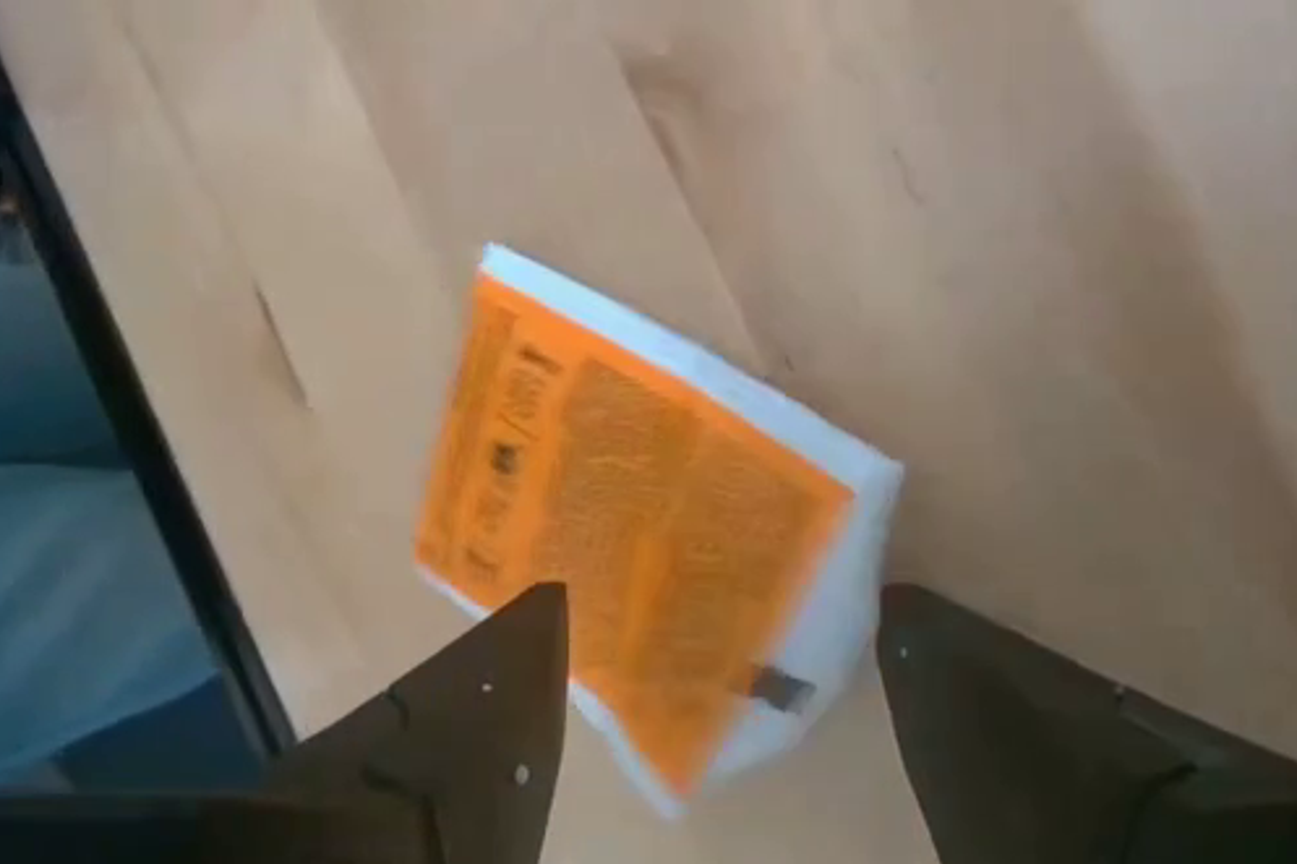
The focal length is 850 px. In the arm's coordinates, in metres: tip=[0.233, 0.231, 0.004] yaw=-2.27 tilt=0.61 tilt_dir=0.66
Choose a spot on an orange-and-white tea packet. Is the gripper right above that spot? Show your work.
Orange-and-white tea packet: at (638, 533)
Where the gripper would land: (759, 603)
Offset right in the image ~ -0.020 m
Offset up in the image ~ 0.007 m
Image right, in the arm's axes = (cos(yaw), sin(yaw)) = (cos(-2.27), sin(-2.27)) = (-0.644, -0.765)
Image up, in the arm's axes = (-sin(yaw), cos(yaw)) = (0.765, -0.644)
Move = offset right * image right + offset up * image up = -0.020 * (-0.644, -0.765) + 0.007 * (0.765, -0.644) = (0.018, 0.011) m
Target = tip + move = (0.233, 0.231) + (0.018, 0.011) = (0.251, 0.242) m
Distance to move = sqrt(0.018**2 + 0.011**2) = 0.021 m
Lined up (within 0.02 m)? 0.021 >= 0.02, so no
